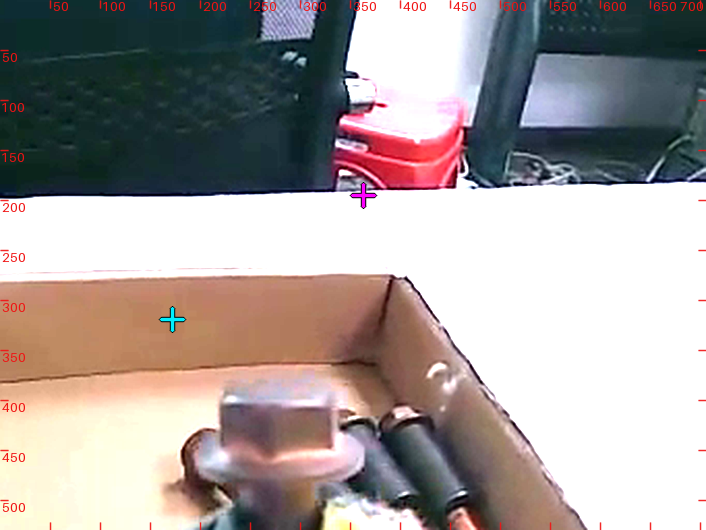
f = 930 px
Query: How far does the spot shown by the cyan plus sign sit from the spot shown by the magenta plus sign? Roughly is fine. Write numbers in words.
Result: Twenty centimetres
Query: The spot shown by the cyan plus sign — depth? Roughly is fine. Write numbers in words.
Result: Thirty-three centimetres
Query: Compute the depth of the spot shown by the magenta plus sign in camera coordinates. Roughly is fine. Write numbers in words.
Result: Fifty-one centimetres
